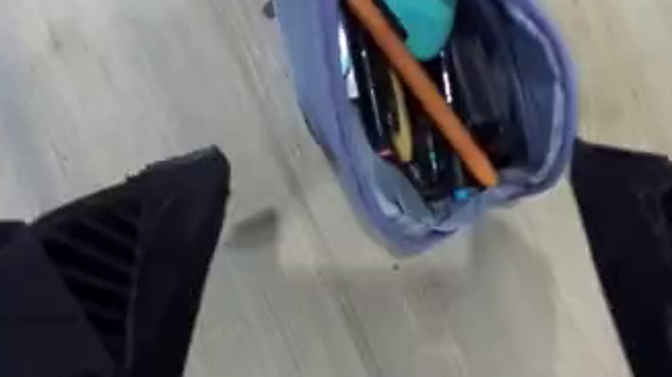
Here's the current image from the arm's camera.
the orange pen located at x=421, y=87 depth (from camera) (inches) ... 14
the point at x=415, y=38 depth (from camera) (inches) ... 14
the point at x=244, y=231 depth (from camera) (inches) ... 15
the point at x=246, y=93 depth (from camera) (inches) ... 15
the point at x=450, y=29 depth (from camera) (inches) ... 14
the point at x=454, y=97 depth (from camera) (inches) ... 14
